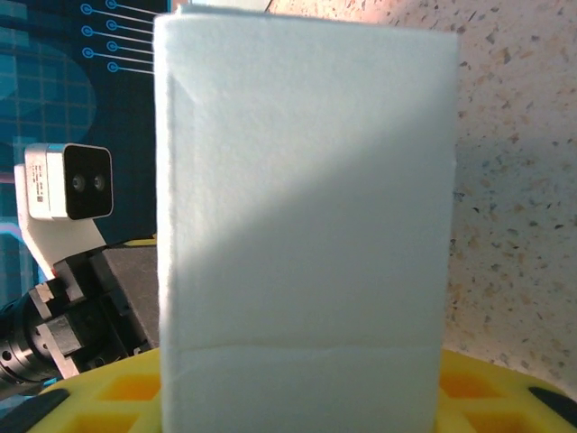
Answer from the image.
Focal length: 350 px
What's the distance from my viewpoint to the raised box panel at (303, 180), in cm?
Answer:
5
What's the distance from my viewpoint to the spot at pixel (396, 234), in cm?
Answer:
5
What's the distance from my viewpoint to the spot at pixel (113, 309), in cm?
Answer:
19
What's the distance from my viewpoint to the spot at pixel (139, 38), in cm?
Answer:
66
What's the distance from my viewpoint to the spot at pixel (109, 292), in cm?
Answer:
18
What's the distance from my viewpoint to the spot at pixel (357, 81), in cm?
Answer:
5
Let me know the depth of the spot at pixel (444, 19). I need it in cm.
Answer:
12
